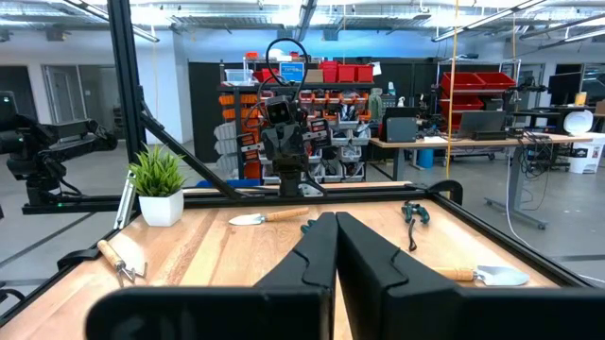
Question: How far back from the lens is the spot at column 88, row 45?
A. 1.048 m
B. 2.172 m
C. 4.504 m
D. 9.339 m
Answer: C

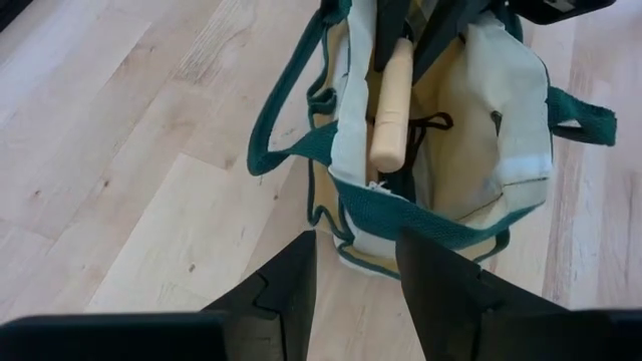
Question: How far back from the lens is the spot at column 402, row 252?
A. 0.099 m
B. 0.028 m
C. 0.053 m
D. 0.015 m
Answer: A

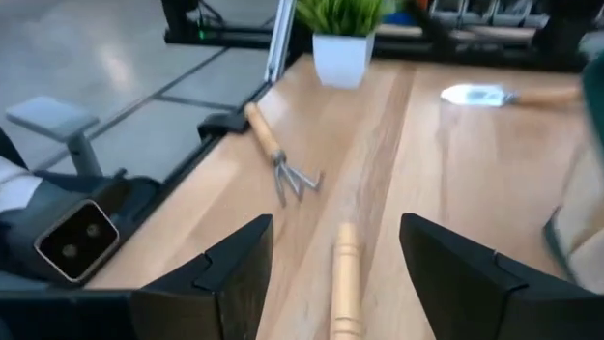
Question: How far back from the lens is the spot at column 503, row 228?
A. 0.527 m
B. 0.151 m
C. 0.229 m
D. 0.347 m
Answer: C

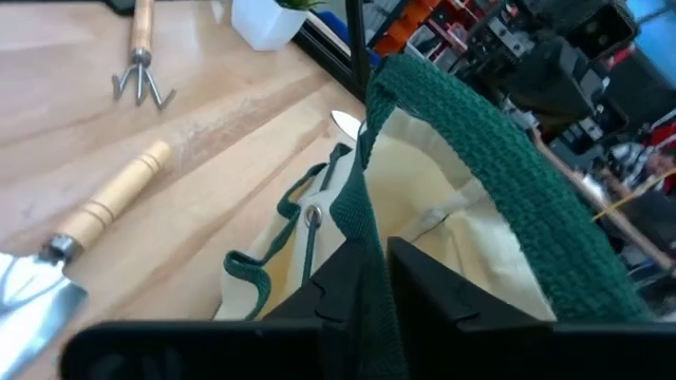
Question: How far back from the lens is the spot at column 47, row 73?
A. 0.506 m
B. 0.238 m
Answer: B

